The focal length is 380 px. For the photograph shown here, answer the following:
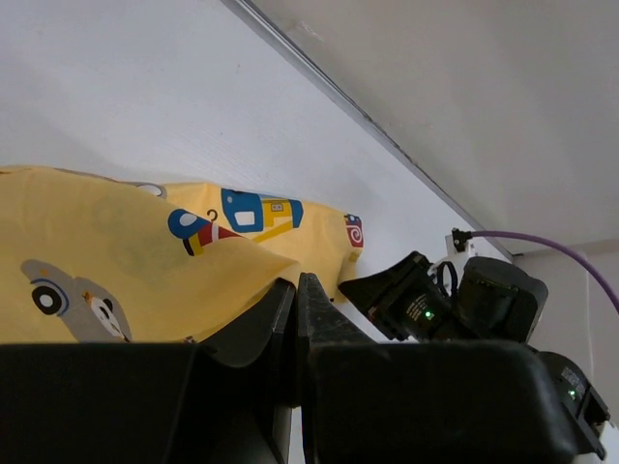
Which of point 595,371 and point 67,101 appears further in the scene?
point 595,371

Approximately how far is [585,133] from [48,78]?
2.272ft

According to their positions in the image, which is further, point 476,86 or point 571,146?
point 571,146

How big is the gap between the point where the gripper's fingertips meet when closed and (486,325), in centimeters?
26.2

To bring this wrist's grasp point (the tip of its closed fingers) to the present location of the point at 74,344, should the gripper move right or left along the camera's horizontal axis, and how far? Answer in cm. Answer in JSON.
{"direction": "left", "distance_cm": 1.6}

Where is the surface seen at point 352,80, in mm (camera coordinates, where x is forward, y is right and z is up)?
(576, 62, 239)

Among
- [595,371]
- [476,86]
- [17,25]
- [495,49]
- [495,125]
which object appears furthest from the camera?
[595,371]

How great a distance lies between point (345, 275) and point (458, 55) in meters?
0.33

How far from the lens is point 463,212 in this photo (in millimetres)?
822

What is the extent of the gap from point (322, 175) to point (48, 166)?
32.3cm

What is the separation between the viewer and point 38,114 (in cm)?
31.1

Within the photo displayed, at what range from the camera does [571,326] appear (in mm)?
851

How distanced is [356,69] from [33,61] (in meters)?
0.40

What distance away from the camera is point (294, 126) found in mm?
509

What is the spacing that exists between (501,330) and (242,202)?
293 mm

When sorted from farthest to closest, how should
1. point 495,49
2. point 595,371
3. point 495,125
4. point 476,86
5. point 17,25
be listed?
point 595,371, point 495,125, point 476,86, point 495,49, point 17,25

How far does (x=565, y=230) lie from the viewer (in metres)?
0.84

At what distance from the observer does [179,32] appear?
411 mm

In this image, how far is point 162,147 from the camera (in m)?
0.38

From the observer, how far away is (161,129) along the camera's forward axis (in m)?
0.38

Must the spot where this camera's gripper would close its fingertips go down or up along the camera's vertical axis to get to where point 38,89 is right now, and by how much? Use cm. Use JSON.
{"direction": "up", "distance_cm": 14.0}

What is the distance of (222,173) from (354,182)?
0.739ft

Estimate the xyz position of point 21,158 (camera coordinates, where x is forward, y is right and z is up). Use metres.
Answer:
(0.299, -0.232, 0.063)

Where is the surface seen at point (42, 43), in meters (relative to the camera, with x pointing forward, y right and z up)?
(0.320, -0.231, 0.165)

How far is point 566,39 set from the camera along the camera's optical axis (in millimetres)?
447

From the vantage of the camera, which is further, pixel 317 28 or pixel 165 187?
pixel 317 28

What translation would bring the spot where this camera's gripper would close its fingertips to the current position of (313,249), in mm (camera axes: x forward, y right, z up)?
(345, 8, 0)
